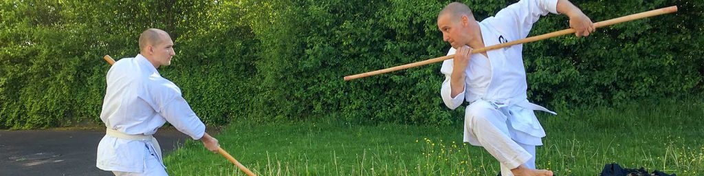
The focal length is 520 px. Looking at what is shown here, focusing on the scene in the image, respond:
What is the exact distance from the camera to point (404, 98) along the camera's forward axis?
873cm

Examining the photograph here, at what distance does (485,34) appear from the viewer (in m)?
3.46

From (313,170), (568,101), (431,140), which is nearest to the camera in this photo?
(313,170)

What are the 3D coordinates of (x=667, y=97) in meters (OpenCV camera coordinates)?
(4.66, 0.15, 7.76)

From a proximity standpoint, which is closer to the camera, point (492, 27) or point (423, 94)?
point (492, 27)

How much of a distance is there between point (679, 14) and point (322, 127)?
5648 millimetres

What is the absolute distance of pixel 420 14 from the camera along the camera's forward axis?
788cm

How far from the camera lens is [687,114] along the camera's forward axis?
287 inches

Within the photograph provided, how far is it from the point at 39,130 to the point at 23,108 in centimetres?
101

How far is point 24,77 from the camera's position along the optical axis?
11.9 metres

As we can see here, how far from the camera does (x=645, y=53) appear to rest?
7.65 metres

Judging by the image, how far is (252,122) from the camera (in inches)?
383

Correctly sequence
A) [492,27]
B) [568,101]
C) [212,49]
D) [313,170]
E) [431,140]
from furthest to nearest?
[212,49] → [568,101] → [431,140] → [313,170] → [492,27]

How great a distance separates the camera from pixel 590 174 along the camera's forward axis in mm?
4477

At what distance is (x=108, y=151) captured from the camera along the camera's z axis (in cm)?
329

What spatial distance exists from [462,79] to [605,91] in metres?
5.80

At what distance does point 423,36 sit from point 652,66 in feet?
10.9

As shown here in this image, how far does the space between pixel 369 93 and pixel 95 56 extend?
20.1ft

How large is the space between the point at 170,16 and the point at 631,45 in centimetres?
885

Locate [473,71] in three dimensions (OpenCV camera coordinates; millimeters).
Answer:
(797, -106, 3443)

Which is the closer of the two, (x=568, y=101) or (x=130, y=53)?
(x=568, y=101)

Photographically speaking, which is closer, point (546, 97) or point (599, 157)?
point (599, 157)

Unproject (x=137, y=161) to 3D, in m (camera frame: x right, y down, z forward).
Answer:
(-1.35, 0.46, 3.30)
